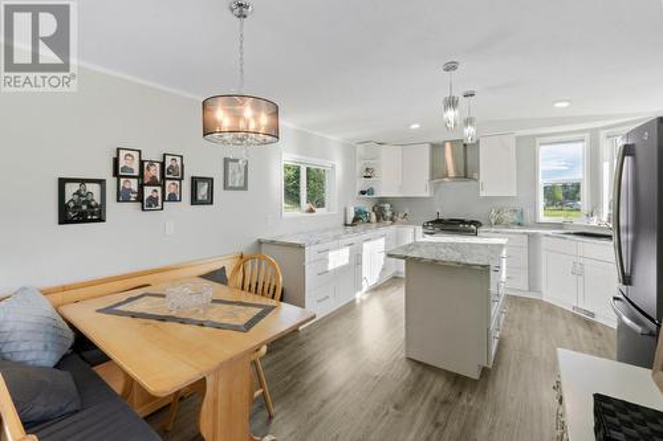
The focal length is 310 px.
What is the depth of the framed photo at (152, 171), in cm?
255.1
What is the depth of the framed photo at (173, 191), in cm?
269.9
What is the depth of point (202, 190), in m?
2.92
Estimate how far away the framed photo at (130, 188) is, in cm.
242.8
